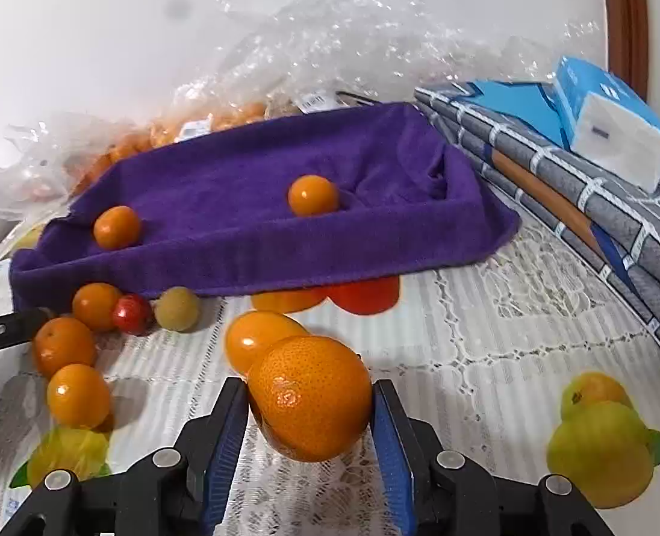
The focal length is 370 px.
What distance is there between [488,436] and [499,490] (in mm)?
65

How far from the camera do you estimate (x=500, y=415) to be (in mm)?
130

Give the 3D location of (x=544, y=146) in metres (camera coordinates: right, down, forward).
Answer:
(0.139, -0.081, 0.203)

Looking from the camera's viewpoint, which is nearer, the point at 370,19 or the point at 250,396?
the point at 250,396

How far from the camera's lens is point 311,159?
328 millimetres

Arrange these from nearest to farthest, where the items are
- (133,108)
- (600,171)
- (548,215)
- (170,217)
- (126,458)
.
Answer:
1. (126,458)
2. (600,171)
3. (548,215)
4. (170,217)
5. (133,108)

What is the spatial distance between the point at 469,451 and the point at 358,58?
0.446m

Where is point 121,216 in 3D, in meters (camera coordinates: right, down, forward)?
(-0.164, -0.043, 0.259)

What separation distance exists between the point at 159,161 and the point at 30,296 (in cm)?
20.6

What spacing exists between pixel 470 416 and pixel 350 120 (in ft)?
0.973

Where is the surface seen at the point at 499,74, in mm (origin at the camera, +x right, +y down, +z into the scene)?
(219, -251, 395)

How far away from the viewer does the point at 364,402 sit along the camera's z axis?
4.19 inches

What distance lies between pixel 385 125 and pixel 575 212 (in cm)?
19.6

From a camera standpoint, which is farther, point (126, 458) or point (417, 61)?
point (417, 61)

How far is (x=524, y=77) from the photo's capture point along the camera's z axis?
1.274 ft

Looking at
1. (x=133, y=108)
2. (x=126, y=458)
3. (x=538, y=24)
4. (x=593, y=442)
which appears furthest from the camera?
(x=133, y=108)

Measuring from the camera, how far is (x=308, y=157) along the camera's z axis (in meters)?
0.334

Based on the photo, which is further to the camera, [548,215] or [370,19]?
[370,19]

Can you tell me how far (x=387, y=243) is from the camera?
19.1 centimetres

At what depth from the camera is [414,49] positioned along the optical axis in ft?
1.348

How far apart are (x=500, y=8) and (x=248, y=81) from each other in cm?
37.5

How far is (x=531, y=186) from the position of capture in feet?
0.704

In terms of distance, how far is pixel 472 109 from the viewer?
0.256 meters
